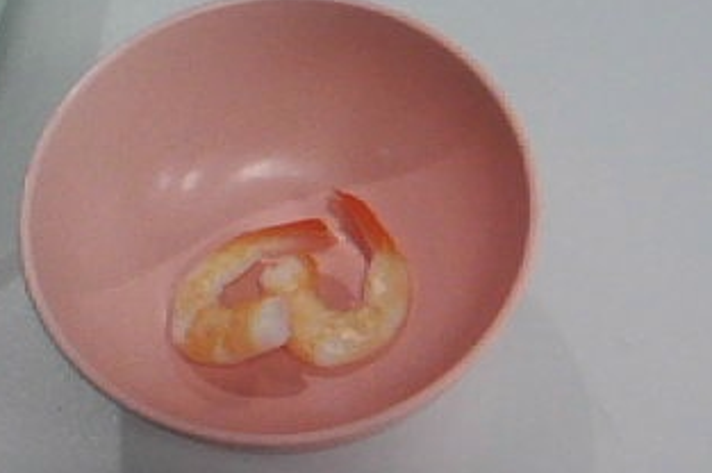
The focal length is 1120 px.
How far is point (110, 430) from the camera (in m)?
0.329
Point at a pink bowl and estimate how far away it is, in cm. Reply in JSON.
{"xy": [221, 126], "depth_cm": 33.9}
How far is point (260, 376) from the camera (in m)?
0.322
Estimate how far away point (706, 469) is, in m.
0.320
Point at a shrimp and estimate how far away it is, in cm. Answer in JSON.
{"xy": [217, 333], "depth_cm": 31.9}
